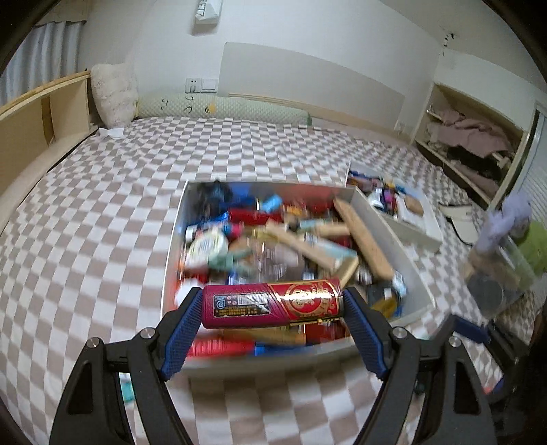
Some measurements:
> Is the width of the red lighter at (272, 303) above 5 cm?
no
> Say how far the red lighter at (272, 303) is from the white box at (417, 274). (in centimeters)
Around 24.2 cm.
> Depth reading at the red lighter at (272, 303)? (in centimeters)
Roughly 10.2 cm from the viewpoint.
